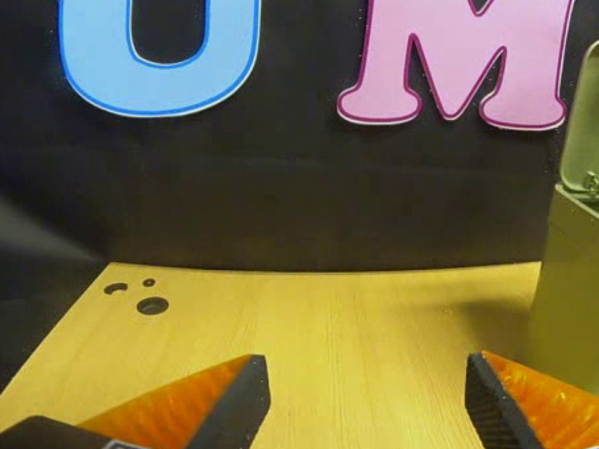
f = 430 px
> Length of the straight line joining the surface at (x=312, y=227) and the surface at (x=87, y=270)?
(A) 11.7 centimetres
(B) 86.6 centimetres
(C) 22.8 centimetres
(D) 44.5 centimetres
(D) 44.5 centimetres
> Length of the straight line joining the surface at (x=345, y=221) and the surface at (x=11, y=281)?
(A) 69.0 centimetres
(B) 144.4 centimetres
(A) 69.0 centimetres
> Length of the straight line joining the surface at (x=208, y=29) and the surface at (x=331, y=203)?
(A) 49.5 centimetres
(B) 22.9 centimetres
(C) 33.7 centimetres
(C) 33.7 centimetres
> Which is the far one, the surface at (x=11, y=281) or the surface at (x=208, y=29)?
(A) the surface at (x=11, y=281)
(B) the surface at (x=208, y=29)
(A) the surface at (x=11, y=281)
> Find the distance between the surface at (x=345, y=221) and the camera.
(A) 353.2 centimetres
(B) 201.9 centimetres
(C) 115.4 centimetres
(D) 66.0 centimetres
(D) 66.0 centimetres
